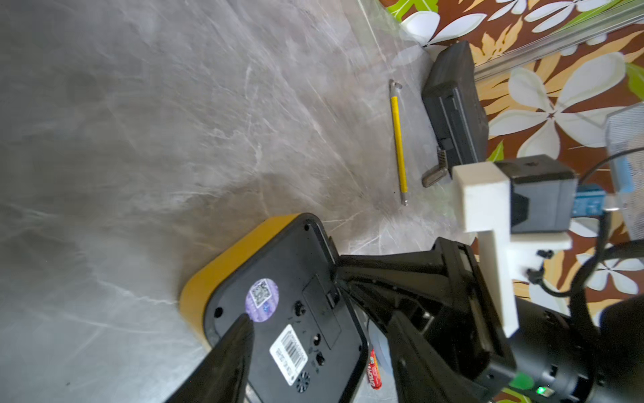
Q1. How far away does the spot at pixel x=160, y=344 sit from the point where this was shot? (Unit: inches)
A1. 5.2 in.

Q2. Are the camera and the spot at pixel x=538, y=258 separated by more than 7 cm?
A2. Yep.

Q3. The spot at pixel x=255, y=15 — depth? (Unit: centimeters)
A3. 19.4 cm.

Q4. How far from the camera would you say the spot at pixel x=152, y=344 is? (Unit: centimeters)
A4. 13.0 cm.

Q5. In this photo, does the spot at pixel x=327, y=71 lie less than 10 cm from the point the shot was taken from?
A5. Nope.

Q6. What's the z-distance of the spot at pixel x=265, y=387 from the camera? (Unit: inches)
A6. 5.2 in.

